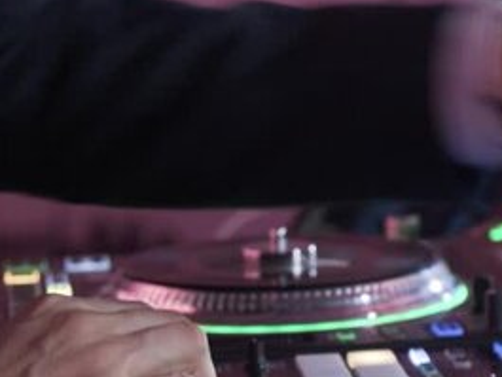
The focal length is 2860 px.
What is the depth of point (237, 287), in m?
1.499
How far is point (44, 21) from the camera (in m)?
1.398
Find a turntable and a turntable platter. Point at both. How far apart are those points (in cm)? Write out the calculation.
Turntable: pixel (446, 281), depth ≈ 154.4 cm
Turntable platter: pixel (292, 283), depth ≈ 150.1 cm
Offset across the image ≈ 8.1 cm
Depth offset = 154.4 - 150.1 = 4.3 cm
Distance = √(offset across the image² + depth offset²) = √(8.1² + 4.3²) = 9.2 cm
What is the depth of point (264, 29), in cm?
136.1
